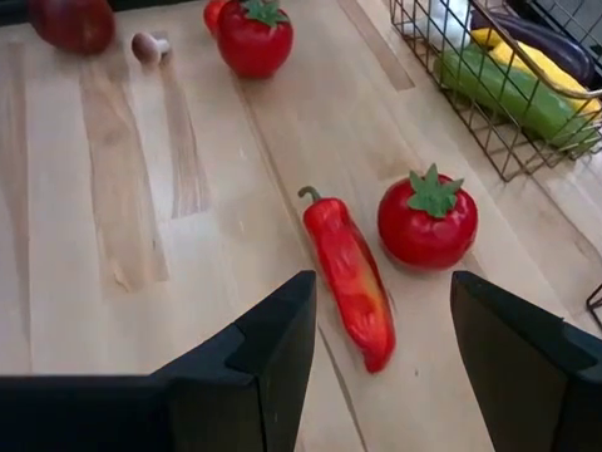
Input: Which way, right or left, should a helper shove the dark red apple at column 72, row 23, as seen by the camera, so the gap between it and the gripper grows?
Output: left
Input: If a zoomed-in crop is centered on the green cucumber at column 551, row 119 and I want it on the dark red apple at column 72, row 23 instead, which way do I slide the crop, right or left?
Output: left
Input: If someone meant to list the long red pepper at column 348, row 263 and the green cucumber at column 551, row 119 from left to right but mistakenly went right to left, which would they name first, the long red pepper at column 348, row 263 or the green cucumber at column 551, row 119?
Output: the green cucumber
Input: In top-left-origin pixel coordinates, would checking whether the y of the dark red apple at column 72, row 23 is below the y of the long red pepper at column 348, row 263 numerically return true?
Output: yes
